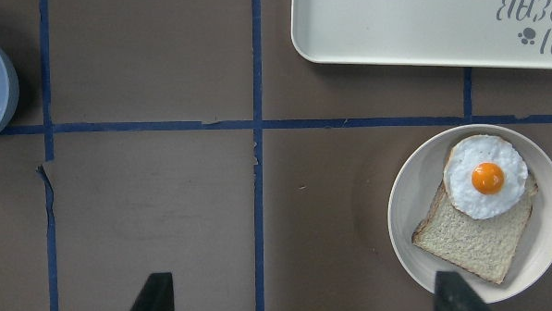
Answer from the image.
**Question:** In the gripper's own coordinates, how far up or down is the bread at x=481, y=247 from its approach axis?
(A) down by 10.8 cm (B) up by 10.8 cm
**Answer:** (A) down by 10.8 cm

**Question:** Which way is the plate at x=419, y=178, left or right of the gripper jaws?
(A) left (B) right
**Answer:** (B) right

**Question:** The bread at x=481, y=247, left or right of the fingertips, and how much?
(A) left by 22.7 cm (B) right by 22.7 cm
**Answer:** (B) right by 22.7 cm

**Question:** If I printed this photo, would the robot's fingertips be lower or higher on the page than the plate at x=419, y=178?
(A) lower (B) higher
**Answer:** (A) lower

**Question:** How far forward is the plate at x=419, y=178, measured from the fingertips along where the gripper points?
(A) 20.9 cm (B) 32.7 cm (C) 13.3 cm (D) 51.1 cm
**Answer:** (B) 32.7 cm

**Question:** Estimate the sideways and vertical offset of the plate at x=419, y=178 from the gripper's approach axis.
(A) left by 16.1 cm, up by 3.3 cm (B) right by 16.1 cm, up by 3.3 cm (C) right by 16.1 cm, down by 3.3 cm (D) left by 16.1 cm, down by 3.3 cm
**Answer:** (C) right by 16.1 cm, down by 3.3 cm

